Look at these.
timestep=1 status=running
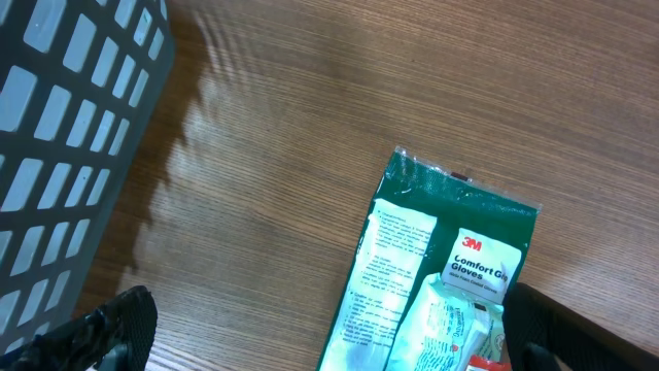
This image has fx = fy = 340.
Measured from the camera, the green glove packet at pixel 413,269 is 26.8 cm away.
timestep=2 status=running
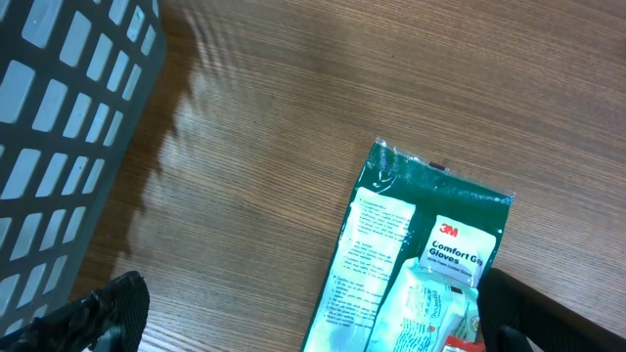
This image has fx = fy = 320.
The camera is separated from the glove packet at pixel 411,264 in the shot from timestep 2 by 26.2 cm.
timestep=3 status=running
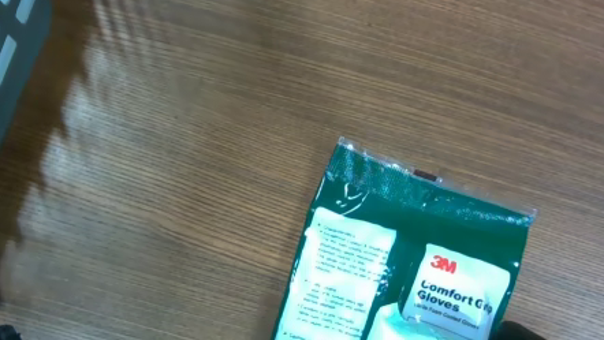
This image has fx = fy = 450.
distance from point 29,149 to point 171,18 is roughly 12.3 cm
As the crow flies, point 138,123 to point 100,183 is 4.5 cm.
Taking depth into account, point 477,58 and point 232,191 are 18.6 cm apart.
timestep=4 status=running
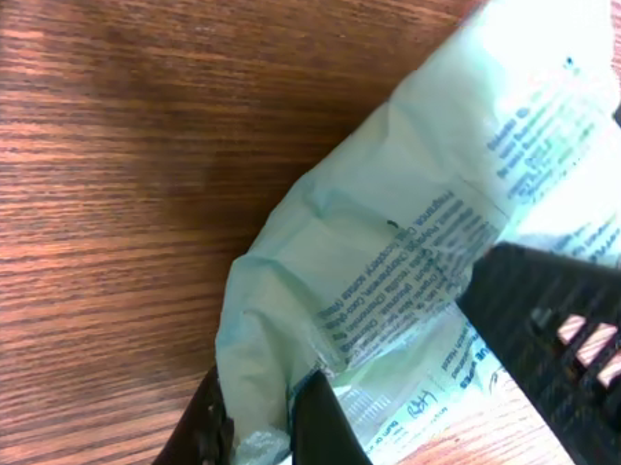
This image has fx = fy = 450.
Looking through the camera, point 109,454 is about 9.8 cm away.
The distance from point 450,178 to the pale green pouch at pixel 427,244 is 1.3 cm.
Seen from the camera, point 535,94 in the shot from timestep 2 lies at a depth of 29.8 cm.
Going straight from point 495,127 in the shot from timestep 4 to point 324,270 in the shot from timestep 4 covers 4.2 cm.
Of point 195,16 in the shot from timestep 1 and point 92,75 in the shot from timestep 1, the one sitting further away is point 195,16 in the shot from timestep 1.
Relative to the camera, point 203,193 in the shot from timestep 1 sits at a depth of 28.1 cm.
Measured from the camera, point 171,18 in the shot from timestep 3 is 28.5 cm away.
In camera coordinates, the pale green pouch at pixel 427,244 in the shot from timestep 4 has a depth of 8.9 cm.
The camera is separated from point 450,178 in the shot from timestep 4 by 8.7 cm.
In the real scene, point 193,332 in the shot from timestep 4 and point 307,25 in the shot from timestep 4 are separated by 6.8 cm, point to point.
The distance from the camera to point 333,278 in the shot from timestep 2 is 26.5 cm.
